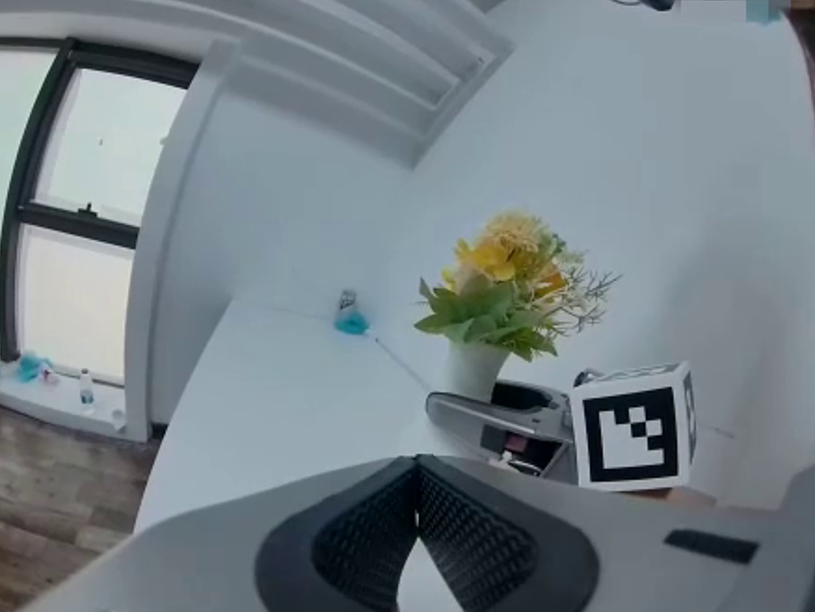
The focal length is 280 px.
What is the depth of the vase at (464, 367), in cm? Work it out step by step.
Real span ≈ 4.1 cm
Opposite edges: (447, 362), (495, 376)
Apparent span = √((495 - 447)² + (376 - 362)²) = 50 px
Distance from the camera = focal length × real span / apparent span = 280 × 4.1 / 50 = 23.0 cm
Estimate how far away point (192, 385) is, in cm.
39.0
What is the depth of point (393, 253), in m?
1.135
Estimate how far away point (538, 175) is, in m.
0.592
